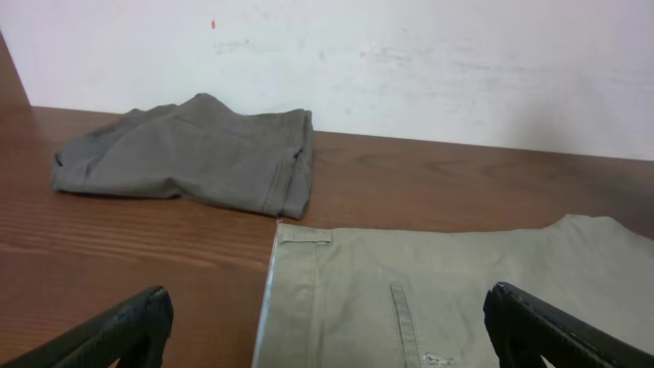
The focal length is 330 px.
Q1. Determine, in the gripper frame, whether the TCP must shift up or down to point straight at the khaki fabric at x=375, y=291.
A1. Down.

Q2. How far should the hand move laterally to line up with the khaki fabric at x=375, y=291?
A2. 0.043 metres right.

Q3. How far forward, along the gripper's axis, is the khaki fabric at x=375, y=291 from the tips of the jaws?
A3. ~0.161 metres.

